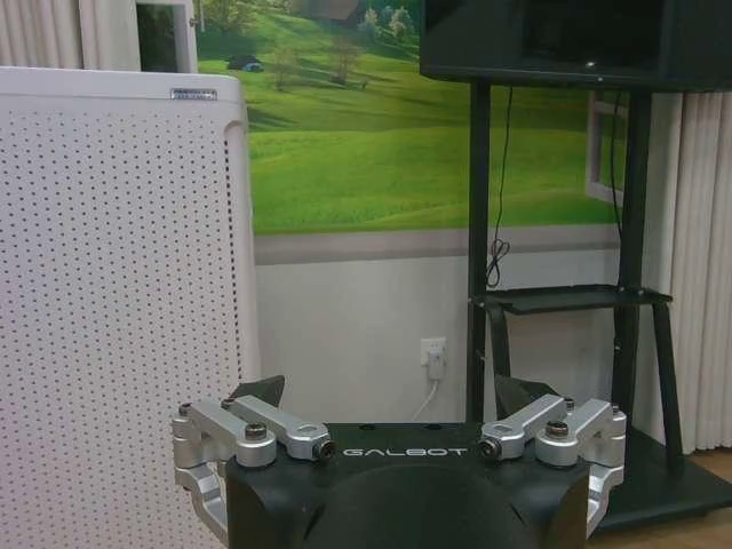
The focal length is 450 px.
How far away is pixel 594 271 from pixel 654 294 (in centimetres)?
23.9

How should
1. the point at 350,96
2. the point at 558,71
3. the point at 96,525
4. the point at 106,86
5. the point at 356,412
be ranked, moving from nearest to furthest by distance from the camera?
1. the point at 106,86
2. the point at 96,525
3. the point at 558,71
4. the point at 350,96
5. the point at 356,412

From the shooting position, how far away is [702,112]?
1319mm

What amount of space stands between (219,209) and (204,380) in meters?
0.293

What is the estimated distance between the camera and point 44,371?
28.51 inches

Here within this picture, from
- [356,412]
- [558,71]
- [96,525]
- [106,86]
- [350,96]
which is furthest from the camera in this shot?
[356,412]

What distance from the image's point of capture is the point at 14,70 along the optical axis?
25.84 inches

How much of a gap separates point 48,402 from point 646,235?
5.333 ft

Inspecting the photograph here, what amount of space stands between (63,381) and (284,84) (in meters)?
0.898

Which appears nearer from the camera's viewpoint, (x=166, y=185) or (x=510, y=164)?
(x=166, y=185)

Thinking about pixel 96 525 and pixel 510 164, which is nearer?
pixel 96 525

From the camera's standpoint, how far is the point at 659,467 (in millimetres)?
1286

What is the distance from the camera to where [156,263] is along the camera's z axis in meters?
0.734

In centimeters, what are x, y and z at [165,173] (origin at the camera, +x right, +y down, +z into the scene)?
(-32.5, -17.4, 71.8)

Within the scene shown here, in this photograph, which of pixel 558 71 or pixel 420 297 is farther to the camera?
pixel 420 297

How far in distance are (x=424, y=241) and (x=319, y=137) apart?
0.429 m

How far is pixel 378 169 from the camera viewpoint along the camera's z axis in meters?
1.304

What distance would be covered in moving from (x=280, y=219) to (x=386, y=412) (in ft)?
2.216

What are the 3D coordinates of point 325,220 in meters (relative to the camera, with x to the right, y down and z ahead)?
(-0.123, -0.176, 1.296)

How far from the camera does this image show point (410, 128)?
51.34 inches

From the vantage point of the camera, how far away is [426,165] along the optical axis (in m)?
1.328

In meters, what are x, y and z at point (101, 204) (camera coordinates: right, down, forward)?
(-0.422, -0.122, 0.706)

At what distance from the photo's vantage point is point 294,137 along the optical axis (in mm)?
1248
